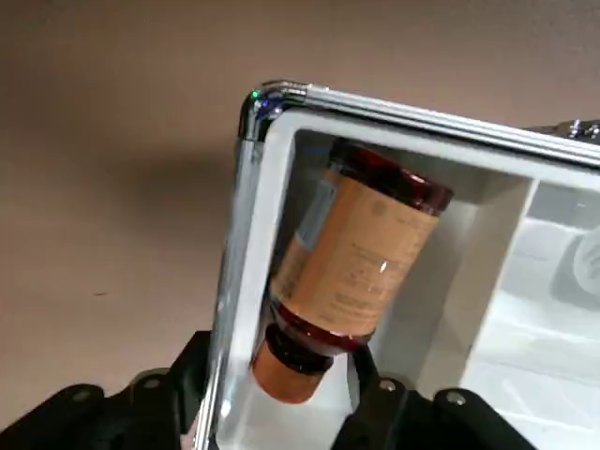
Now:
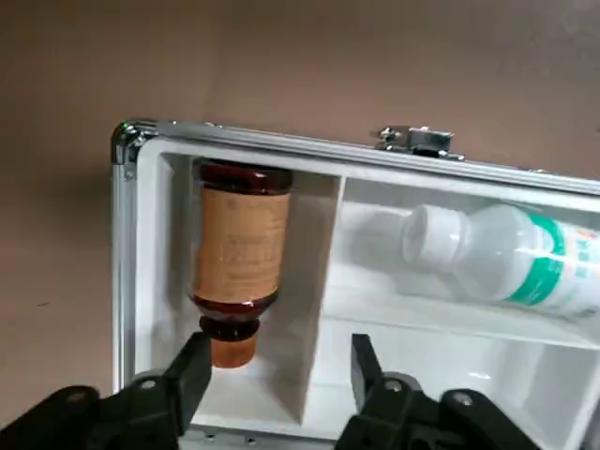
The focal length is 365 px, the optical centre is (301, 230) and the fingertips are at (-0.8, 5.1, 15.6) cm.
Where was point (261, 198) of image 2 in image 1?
[413, 212]
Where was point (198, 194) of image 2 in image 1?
[332, 182]
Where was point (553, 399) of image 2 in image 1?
out of view
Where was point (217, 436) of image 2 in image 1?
out of view
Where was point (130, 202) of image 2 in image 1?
[253, 191]
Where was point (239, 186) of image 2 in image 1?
[393, 188]
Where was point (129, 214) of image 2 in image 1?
[250, 204]
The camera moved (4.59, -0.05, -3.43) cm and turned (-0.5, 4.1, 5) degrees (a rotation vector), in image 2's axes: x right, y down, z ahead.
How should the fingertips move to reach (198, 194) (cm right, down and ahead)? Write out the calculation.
Match in image 1: (332, 182)
Lens distortion: small
Without the rotation = (332, 182) rotated by (0.5, -4.1, -5) degrees = (301, 178)
Parallax in x = 301 - 198 = 103 px
Pixels from centre = 301 - 301 = 0 px
Depth = (focal length * move right - pixels from centre * move ahead) / parallax = (365 * 4.59 - 0 * (-3.43)) / 103 = (1675.35 - 0) / 103 = 1675.35 / 103 = 16.3 cm
Right of the camera = (x - centre x) * depth / focal length = (198 - 301) * 16.3 / 365 = -4.6 cm
Down from the camera = (y - centre y) * depth / focal length = (194 - 230) * 16.3 / 365 = -1.6 cm
From the fingertips = (right, down, depth) - fingertips = (-4.6, -1.6, 16.3) - (-0.8, 5.1, 15.6) = (-3.8, -6.7, 0.7) cm
Would the fingertips close on that exact spot? no
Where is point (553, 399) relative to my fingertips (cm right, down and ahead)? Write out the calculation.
Match in image 1: out of view, so can't triangulate
Estimated depth ~ 19.9 cm
Right of the camera ~ 13.9 cm
Down from the camera ~ 9.4 cm
From the fingertips = (right, down, depth) - fingertips = (13.9, 9.4, 19.9) - (-0.8, 5.1, 15.6) = (14.7, 4.3, 4.3) cm
Would the fingertips close on that exact spot? no
